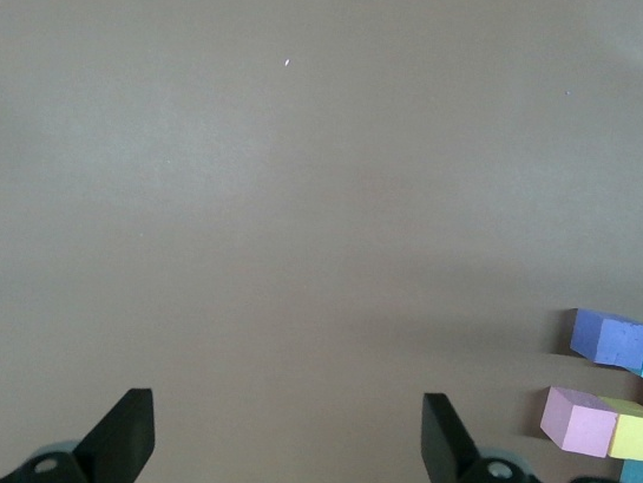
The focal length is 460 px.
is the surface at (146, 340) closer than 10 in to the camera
no
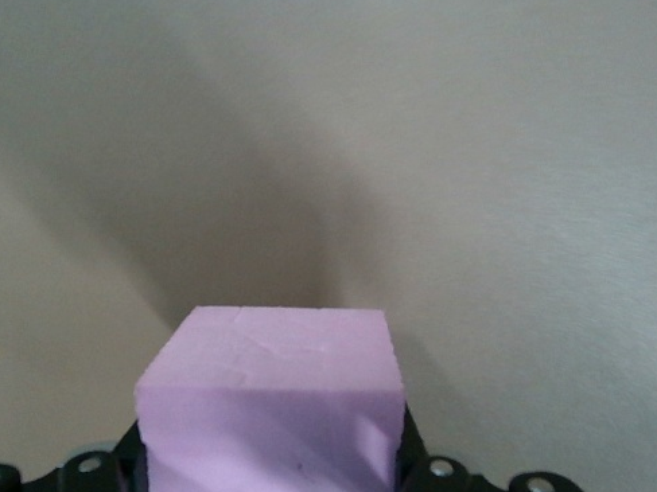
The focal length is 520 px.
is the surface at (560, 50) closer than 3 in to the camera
no
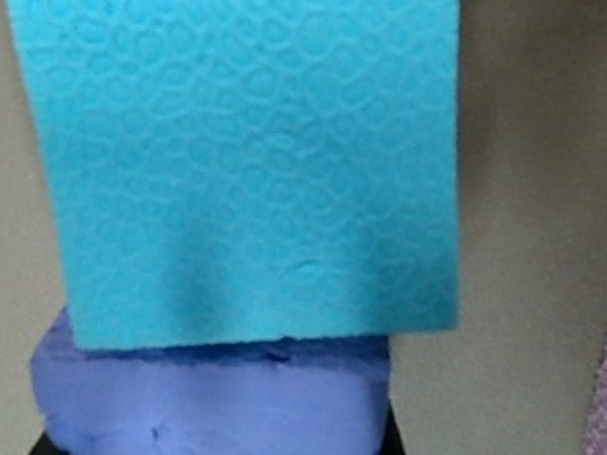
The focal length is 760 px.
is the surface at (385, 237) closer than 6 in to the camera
yes
